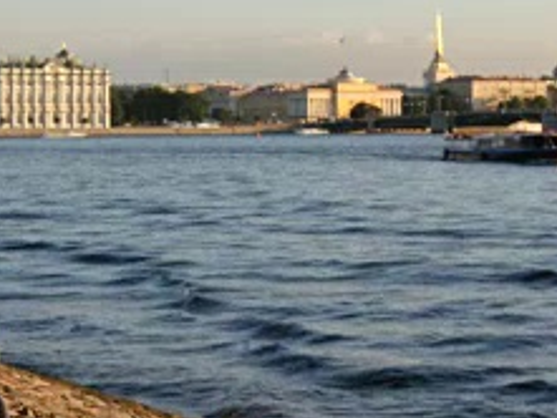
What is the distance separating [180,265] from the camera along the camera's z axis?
947 inches

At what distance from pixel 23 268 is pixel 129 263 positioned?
5.18ft

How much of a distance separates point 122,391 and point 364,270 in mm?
10249

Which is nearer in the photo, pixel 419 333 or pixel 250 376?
pixel 250 376

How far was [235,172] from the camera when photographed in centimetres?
7081

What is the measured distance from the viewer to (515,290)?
20154 millimetres

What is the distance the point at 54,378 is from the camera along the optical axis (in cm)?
1328

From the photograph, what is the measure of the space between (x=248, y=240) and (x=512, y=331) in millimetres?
13441

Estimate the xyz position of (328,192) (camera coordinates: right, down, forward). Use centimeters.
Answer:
(142, -46, 4971)

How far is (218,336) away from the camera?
16.0 m

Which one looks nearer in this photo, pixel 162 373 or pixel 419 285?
pixel 162 373

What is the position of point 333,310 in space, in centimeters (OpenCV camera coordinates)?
(56, 104, 1784)

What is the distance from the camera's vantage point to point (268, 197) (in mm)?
46390

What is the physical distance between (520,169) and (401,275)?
52994mm

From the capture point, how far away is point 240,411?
11838mm

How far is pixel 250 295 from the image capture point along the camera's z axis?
64.4 feet

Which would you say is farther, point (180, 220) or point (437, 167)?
point (437, 167)

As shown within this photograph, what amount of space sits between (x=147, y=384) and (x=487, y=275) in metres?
9.72

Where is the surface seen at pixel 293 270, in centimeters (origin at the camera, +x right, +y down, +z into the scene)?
(20, 81, 2308)

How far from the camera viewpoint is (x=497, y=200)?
44570 mm

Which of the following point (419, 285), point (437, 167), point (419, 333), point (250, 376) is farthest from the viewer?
point (437, 167)

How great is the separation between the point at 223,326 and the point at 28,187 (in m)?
39.7

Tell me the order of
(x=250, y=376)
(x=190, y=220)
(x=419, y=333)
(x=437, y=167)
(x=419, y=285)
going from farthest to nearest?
(x=437, y=167) → (x=190, y=220) → (x=419, y=285) → (x=419, y=333) → (x=250, y=376)
